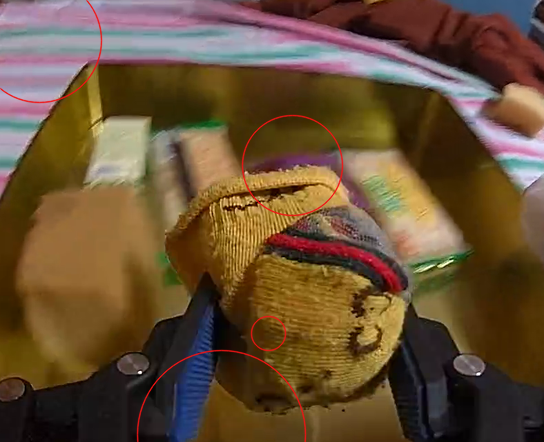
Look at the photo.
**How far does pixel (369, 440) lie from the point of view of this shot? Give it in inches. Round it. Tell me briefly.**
7 inches from the camera.

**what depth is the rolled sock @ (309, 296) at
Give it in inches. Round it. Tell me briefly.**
Roughly 4 inches from the viewpoint.

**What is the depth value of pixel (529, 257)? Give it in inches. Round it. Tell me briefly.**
Close to 8 inches.

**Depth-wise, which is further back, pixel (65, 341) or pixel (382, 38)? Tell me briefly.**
Probably pixel (382, 38).

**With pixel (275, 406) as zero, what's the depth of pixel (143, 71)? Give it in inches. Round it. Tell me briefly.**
Close to 7 inches.

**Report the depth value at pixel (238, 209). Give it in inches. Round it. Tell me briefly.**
It's 4 inches away.

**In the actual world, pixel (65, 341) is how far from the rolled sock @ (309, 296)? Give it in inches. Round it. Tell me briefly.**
Roughly 5 inches.

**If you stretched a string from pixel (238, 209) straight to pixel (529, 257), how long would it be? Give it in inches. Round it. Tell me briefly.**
Around 7 inches, point to point.

